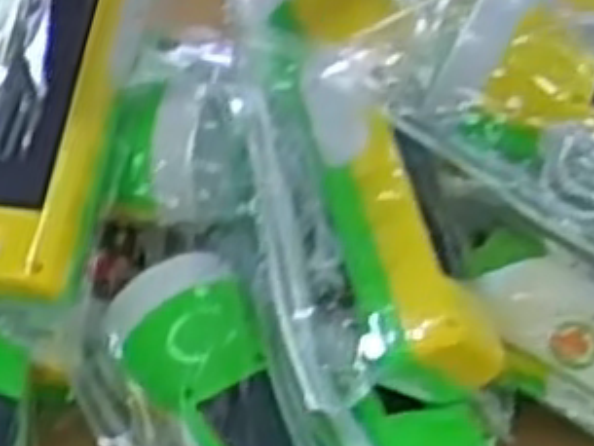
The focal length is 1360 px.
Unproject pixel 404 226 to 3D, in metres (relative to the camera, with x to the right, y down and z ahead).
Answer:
(0.034, 0.001, 0.431)

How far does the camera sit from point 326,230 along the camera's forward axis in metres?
0.467

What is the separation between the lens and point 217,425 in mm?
437

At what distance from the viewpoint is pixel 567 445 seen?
48.5 cm

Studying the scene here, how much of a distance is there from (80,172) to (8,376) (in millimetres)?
72

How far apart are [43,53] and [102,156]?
1.53 inches

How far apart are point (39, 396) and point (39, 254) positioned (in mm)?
63

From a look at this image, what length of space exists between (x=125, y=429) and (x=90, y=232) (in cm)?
6.8

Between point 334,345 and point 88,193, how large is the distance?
10.0cm

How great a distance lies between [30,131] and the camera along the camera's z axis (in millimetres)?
440

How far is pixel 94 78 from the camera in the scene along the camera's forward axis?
0.446 metres

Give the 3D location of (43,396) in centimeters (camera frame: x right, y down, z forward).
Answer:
(-8.8, 6.0, 46.9)

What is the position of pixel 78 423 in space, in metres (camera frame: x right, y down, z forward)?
(-0.075, 0.069, 0.464)

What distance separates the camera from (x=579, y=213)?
451 millimetres

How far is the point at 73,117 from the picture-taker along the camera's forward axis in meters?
0.442

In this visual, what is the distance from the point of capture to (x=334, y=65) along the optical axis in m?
0.467

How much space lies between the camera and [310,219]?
18.58 inches

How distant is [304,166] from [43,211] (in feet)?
0.317
